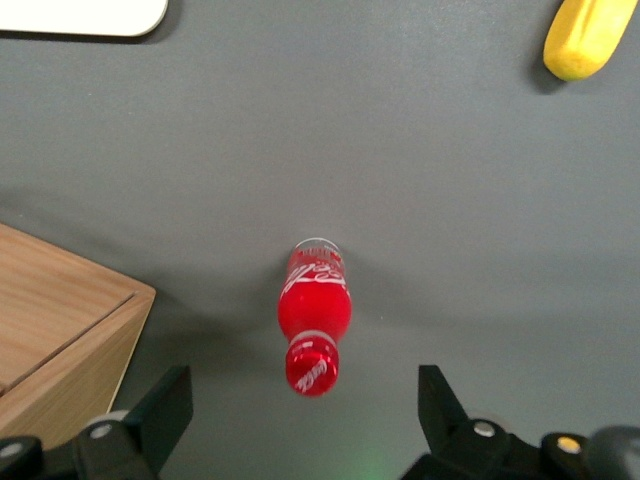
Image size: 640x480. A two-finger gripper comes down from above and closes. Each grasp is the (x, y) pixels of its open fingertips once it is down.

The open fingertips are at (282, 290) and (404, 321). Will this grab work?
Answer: No

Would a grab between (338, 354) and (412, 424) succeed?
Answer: No

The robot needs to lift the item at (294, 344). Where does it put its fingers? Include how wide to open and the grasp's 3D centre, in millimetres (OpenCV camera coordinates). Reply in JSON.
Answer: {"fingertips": [[268, 344], [354, 342]], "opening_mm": 50, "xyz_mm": [-7, 60, 222]}

